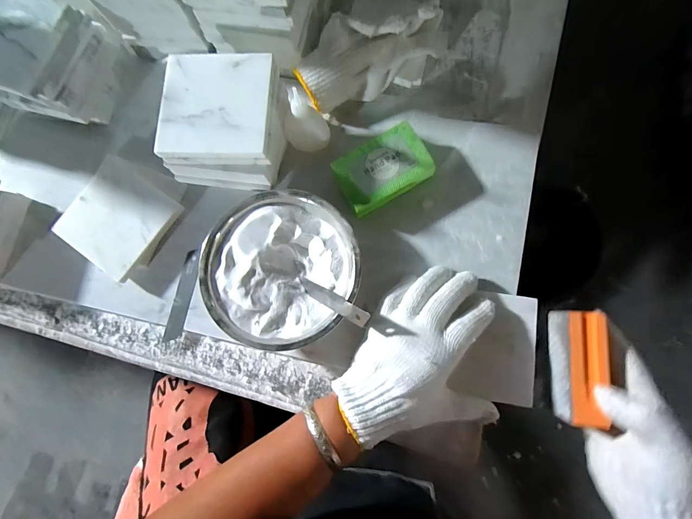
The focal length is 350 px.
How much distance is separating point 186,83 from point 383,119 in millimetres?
200

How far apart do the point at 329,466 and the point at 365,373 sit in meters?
0.08

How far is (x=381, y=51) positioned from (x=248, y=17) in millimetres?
134

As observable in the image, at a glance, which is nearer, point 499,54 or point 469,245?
point 469,245

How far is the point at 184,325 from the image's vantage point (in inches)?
14.39

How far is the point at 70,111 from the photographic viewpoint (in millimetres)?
359

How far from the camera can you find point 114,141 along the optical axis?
0.40 meters

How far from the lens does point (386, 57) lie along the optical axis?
363 millimetres

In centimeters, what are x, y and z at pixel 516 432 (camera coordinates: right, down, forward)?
(52.1, 52.9, 106.4)

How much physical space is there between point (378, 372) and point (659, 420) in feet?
0.69

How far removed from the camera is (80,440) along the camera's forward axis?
104.3 cm

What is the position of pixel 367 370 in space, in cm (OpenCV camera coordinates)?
(1.9, 9.8, 30.8)

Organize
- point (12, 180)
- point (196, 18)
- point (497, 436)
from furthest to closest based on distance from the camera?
point (497, 436) > point (12, 180) > point (196, 18)

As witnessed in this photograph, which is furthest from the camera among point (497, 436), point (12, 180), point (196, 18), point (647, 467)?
point (497, 436)

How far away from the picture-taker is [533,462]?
1026mm

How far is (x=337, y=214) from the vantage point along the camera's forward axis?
0.34m

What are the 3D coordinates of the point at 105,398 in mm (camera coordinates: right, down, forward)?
(-751, 436, 1088)

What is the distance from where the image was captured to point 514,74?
1.317ft

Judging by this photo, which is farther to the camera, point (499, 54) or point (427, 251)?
point (499, 54)

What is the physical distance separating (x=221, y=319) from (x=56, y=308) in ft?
0.68

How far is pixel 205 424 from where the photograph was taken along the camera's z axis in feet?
1.46

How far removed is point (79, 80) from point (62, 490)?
47.00 inches

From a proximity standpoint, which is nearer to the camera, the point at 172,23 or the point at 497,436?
the point at 172,23
